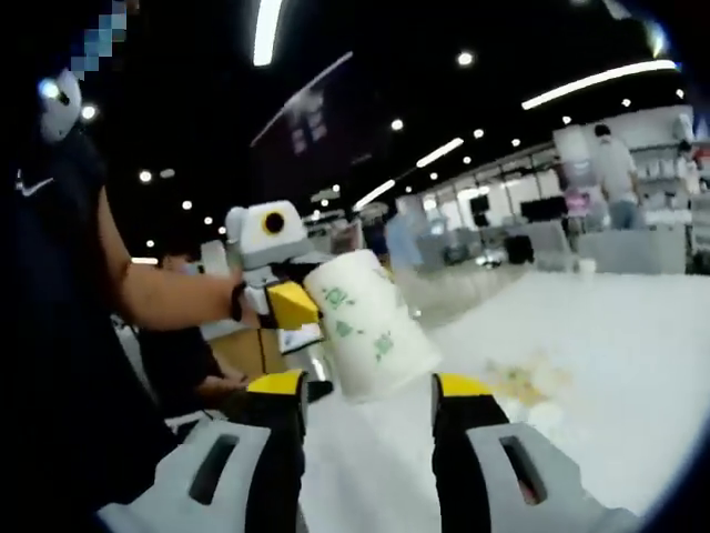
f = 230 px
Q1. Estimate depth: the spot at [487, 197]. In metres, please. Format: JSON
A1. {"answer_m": 4.066}

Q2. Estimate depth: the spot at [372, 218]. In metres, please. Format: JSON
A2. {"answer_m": 5.846}

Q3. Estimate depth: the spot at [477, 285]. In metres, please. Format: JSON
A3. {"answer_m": 3.648}

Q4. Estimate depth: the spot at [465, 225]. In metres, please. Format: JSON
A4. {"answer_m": 4.909}

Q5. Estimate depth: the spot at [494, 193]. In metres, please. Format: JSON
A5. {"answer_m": 4.531}

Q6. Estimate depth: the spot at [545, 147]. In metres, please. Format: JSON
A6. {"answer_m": 3.415}

